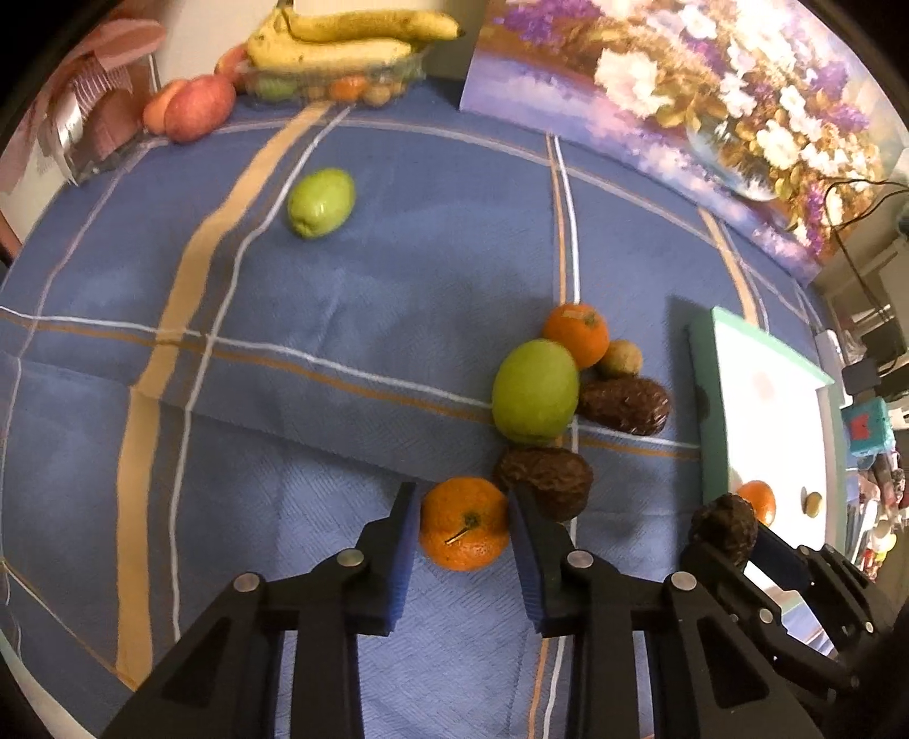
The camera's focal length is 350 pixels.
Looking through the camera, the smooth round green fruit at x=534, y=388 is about 5.6 in away.
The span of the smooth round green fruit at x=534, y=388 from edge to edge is 1.5 in.
